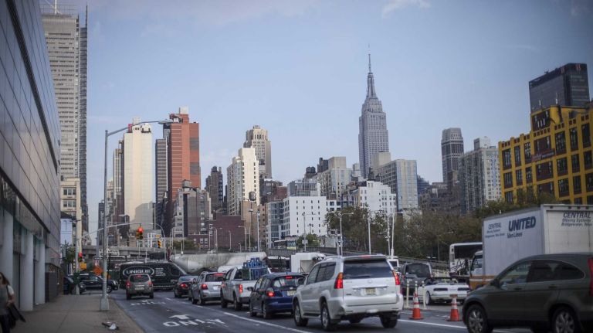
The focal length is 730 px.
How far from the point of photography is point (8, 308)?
1664 centimetres

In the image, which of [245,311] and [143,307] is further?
[143,307]

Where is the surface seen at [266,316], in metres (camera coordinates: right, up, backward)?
(-1.04, -5.10, -24.75)

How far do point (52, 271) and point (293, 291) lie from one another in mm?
35546

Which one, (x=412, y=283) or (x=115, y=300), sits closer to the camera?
(x=412, y=283)

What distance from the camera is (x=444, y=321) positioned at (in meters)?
21.1

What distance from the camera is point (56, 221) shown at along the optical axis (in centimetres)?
6394

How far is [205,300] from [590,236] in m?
21.3

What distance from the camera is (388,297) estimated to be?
18.6 m

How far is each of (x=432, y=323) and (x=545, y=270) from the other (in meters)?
6.92

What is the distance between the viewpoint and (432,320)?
21.9 m

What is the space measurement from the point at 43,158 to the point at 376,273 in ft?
102

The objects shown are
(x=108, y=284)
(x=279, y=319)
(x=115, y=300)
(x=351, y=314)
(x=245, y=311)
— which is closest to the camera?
(x=351, y=314)

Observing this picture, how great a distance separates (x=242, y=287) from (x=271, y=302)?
21.3 feet

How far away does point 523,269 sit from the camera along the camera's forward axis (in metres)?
14.7

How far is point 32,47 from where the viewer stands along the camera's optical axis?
3372 centimetres

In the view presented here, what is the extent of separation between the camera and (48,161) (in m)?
49.5

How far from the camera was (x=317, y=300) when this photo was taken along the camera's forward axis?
19.5 metres

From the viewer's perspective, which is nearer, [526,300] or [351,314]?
[526,300]

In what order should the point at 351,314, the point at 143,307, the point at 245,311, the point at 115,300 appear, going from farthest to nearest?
the point at 115,300
the point at 143,307
the point at 245,311
the point at 351,314

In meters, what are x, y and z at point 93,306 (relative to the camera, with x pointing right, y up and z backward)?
(-10.85, -7.45, -38.72)

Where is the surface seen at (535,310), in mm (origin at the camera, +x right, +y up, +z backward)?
(4607, -2783, -14000)

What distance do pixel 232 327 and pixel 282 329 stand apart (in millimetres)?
2580
